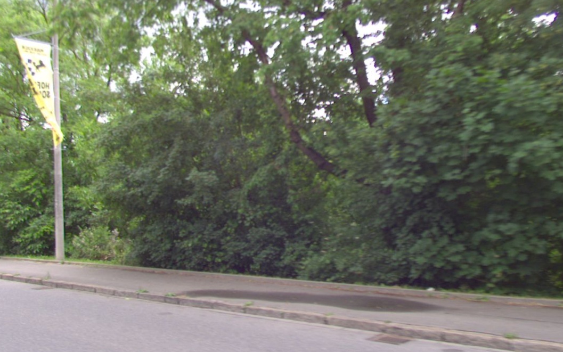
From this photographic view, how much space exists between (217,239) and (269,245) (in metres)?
1.44

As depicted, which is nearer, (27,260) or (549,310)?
(549,310)

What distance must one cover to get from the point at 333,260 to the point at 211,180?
331cm

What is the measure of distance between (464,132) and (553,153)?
1504mm

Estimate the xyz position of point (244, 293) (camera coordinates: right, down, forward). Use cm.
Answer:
(-72, 221, 1009)

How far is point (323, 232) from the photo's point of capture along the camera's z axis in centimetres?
1301

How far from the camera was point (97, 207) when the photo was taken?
19205mm

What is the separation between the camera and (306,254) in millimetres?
12853

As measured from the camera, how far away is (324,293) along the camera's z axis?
965cm

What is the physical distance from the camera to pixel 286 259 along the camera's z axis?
13.1m

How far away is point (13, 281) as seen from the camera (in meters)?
14.6

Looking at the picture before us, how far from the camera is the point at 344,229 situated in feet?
37.1

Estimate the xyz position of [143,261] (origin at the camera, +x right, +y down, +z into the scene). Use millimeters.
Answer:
(-4474, 2703, 16907)

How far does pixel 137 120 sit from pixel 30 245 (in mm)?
11635

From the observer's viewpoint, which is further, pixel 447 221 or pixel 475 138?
pixel 447 221

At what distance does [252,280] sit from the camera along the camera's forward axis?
11.9 meters

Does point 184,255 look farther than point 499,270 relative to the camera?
Yes

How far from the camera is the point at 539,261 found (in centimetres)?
895

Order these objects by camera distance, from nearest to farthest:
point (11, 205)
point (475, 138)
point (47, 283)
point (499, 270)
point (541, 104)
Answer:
1. point (541, 104)
2. point (475, 138)
3. point (499, 270)
4. point (47, 283)
5. point (11, 205)

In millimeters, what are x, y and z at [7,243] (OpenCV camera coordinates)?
(-12273, 2935, 23117)

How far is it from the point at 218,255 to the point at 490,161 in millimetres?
7582

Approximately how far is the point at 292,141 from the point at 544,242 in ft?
22.8

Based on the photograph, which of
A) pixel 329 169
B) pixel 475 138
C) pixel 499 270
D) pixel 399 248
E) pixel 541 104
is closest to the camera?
pixel 541 104
